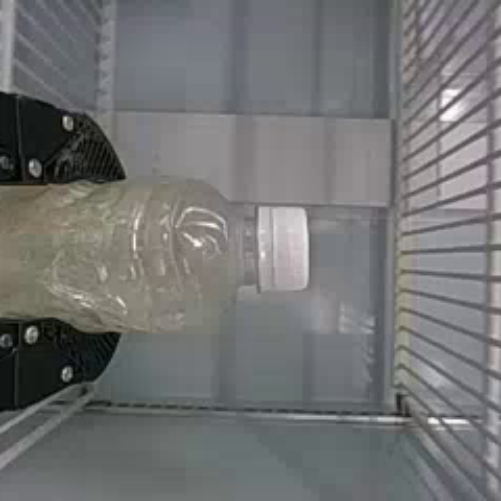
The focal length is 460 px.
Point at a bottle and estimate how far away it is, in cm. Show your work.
Pixel: (126, 255)
Endpoints: (125, 182), (125, 330)
Size in the image = 330 - 182 = 148 px
Physical size: about 4.8 cm
Distance from the camera = focal length * physical size / size in the image = 460 * 4.8 / 148 = 14.9 cm
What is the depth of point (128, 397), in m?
0.435
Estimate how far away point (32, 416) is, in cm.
36.7
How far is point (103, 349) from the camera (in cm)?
16.4
